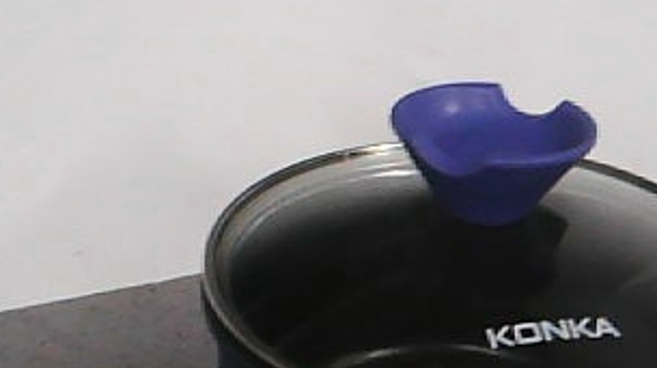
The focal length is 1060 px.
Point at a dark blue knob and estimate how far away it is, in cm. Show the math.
Pixel: (490, 160)
Edge pixels: (398, 132), (563, 172)
Span in the image = √((563 - 398)² + (172 - 132)²) = 170 px
Physical span ≈ 5.0 cm
Distance = focal length · physical span / span in the image = 1060 · 5.0 / 170 = 31.2 cm
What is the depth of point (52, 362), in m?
0.516
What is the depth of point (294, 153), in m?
0.592
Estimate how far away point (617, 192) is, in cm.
37.1
